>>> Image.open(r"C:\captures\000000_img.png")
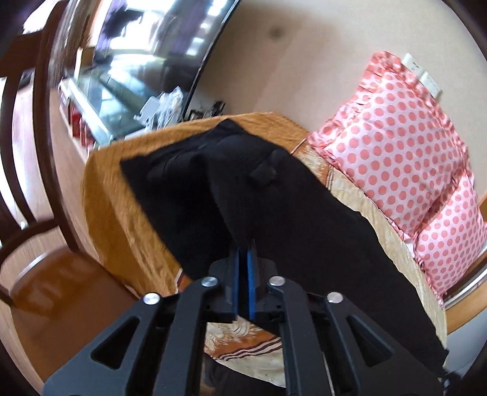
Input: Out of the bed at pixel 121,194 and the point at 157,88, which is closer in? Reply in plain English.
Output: Out of the bed at pixel 121,194 and the point at 157,88, closest to the camera is the bed at pixel 121,194.
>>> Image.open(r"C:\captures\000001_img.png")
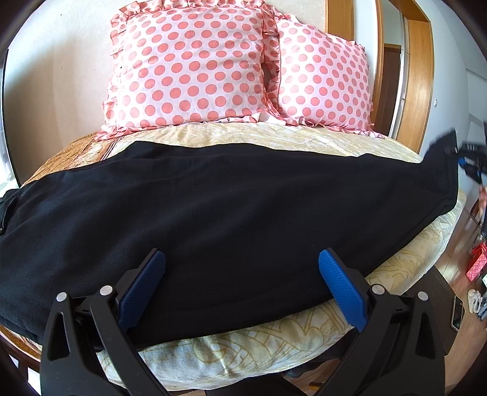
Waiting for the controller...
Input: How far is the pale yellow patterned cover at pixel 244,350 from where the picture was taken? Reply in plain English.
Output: The camera is separated from the pale yellow patterned cover at pixel 244,350 by 7.1 centimetres.
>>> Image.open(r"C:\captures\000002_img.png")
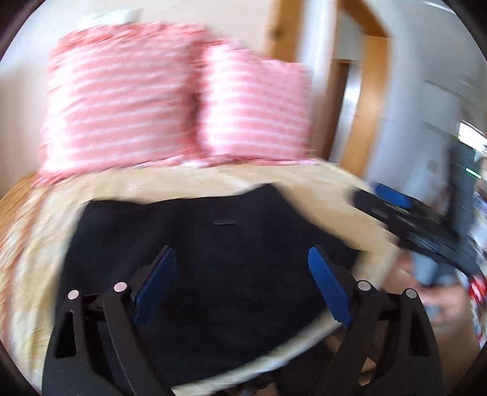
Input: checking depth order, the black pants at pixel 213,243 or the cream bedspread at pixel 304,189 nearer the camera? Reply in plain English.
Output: Between the black pants at pixel 213,243 and the cream bedspread at pixel 304,189, the one that comes first in depth is the black pants.
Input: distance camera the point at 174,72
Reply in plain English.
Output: From the viewpoint of this photo, the point at 174,72 is 39.8 centimetres away.
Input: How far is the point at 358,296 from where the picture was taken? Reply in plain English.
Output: Along the camera's viewing axis, the point at 358,296 is 6.3 centimetres out.
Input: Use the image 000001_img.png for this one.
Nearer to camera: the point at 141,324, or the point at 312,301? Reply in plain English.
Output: Between the point at 141,324 and the point at 312,301, the lens is nearest to the point at 141,324.
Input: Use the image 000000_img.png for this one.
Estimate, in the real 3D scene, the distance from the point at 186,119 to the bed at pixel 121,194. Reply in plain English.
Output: In the real scene, the point at 186,119 and the bed at pixel 121,194 are separated by 60.2 centimetres, point to point.
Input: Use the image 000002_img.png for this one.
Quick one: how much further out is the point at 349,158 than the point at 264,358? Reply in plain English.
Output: From the viewpoint, the point at 349,158 is farther than the point at 264,358 by approximately 146.4 centimetres.
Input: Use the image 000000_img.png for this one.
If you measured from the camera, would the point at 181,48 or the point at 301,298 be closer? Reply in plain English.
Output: For the point at 181,48 versus the point at 301,298, closer to the camera is the point at 301,298.
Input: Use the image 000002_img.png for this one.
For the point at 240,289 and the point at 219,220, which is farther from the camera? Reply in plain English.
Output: Checking the point at 240,289 against the point at 219,220, the farther from the camera turns out to be the point at 219,220.
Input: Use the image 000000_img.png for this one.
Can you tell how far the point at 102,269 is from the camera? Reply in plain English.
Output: Along the camera's viewing axis, the point at 102,269 is 32.0 centimetres out.
